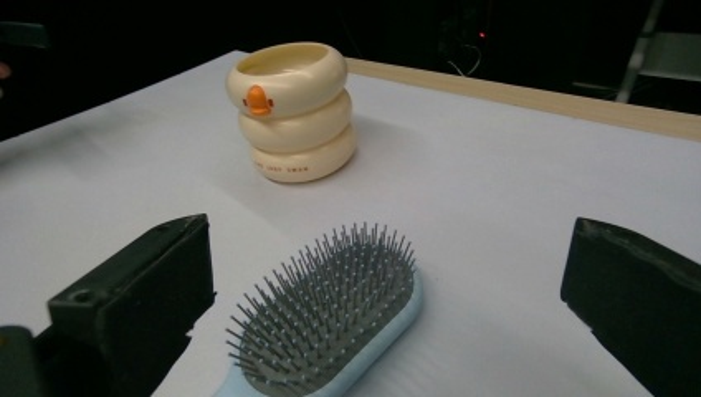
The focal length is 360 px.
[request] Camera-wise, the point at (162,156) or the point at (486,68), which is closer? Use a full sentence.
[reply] The point at (162,156) and the point at (486,68) differ in depth, and the closer of them is the point at (162,156).
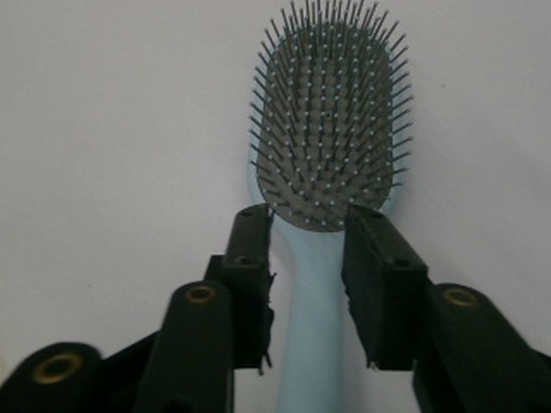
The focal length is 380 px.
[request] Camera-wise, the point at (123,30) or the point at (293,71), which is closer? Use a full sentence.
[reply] The point at (123,30) and the point at (293,71) differ in depth, and the closer of them is the point at (293,71).
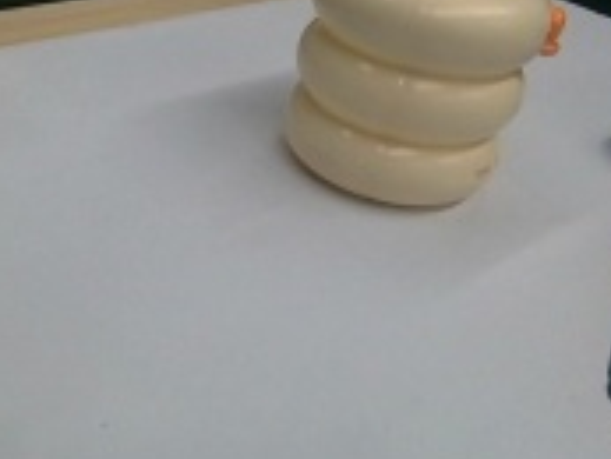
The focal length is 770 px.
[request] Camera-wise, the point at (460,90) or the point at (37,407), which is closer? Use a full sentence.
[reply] The point at (460,90) and the point at (37,407) differ in depth, and the closer of them is the point at (37,407).
